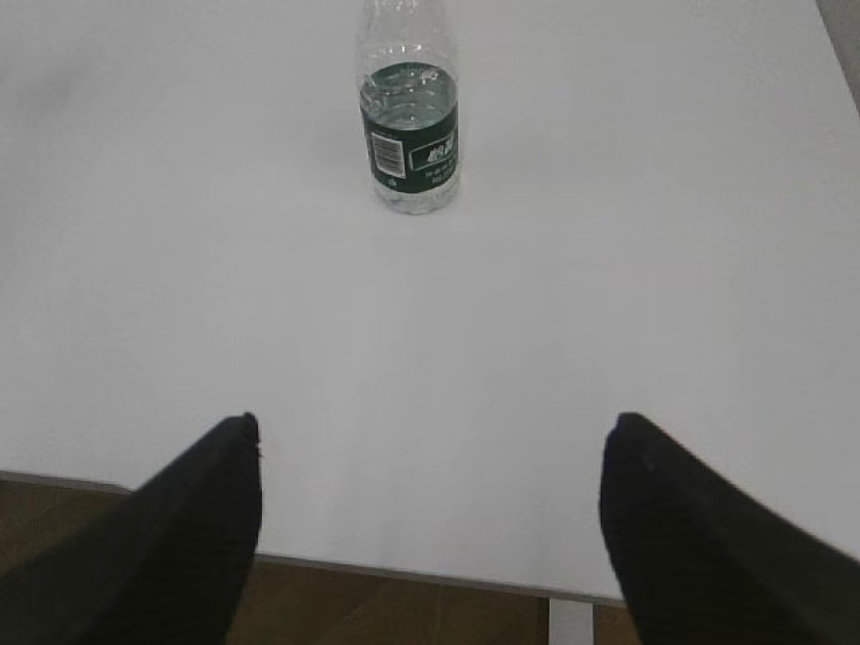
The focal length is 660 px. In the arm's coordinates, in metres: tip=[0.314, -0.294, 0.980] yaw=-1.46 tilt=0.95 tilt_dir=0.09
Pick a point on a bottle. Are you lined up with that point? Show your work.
Bottle: at (405, 43)
Going straight down, the gripper lands at: (406, 584)
Gap right in the image ≈ -0.001 m
Gap up in the image ≈ 0.260 m
Image right, in the arm's axes = (cos(yaw), sin(yaw)) = (cos(-1.46), sin(-1.46)) = (0.111, -0.994)
Image up, in the arm's axes = (-sin(yaw), cos(yaw)) = (0.994, 0.111)
Move = gap right · image right + gap up · image up = -0.001 · (0.111, -0.994) + 0.260 · (0.994, 0.111) = (0.258, 0.030) m
Target = tip + move = (0.314, -0.294) + (0.258, 0.030) = (0.572, -0.264) m
Length of the move = √(0.258² + 0.030²) = 0.260 m
Lined up (within 0.02 m)? 0.260 ≥ 0.02, so no
